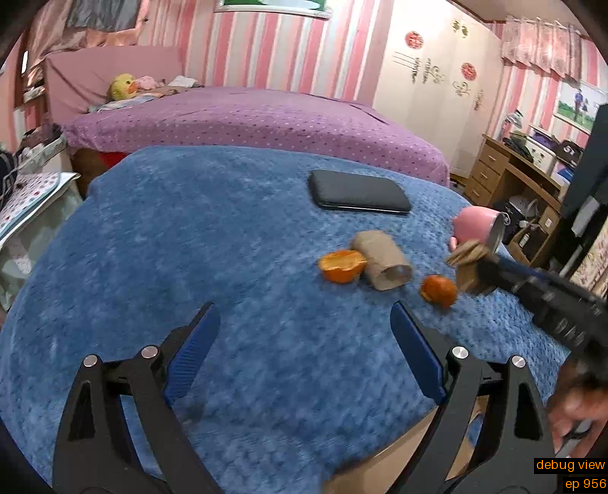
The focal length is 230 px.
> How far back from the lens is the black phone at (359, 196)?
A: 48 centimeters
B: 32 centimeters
B
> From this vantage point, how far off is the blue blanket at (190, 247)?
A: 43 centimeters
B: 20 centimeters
B
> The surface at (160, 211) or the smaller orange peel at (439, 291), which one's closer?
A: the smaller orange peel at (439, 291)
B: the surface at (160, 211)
A
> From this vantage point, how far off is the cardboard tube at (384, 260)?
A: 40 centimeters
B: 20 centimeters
B
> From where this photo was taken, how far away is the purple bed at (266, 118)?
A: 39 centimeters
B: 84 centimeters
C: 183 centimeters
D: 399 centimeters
B
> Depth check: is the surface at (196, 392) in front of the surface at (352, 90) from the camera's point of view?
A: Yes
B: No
A
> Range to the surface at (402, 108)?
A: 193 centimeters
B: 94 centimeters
A
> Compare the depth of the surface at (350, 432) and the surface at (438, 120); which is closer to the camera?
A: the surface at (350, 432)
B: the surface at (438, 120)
A
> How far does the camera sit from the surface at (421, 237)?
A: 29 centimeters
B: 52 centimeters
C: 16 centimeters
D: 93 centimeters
A
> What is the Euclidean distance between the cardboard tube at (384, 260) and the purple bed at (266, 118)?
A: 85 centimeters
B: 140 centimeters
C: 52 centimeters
A
